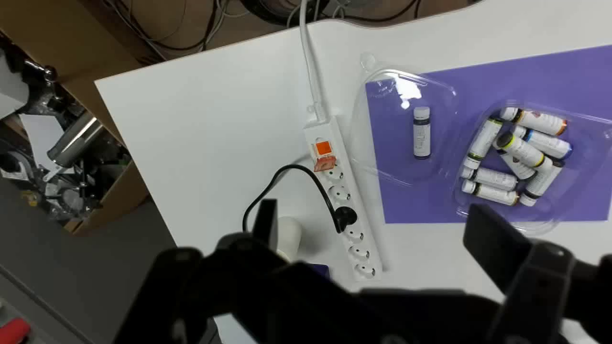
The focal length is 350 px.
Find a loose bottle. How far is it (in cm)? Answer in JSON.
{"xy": [422, 134], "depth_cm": 52.4}
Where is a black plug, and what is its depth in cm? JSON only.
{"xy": [345, 217], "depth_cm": 60.9}
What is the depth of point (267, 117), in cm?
60.3
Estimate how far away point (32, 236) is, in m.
1.06
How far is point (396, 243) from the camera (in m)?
0.67
